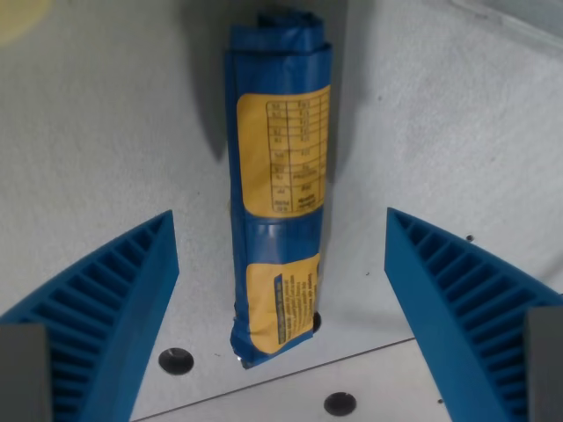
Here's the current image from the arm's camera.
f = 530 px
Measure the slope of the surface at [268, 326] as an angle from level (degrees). 1°
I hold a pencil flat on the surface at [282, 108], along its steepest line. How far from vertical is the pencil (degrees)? 81°
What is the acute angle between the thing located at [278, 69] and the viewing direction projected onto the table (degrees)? 4°
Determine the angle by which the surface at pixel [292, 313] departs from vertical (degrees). 68°
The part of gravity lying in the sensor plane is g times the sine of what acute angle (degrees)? 28°
